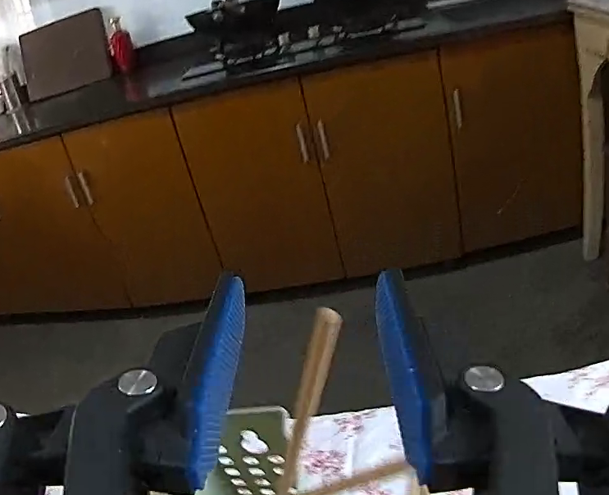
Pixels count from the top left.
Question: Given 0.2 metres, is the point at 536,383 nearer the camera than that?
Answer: nope

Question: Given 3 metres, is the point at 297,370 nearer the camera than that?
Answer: yep

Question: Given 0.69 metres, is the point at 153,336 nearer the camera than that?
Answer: nope

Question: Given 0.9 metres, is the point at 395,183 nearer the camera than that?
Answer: nope

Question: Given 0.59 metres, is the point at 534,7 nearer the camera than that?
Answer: nope

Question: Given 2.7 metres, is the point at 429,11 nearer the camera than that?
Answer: yep

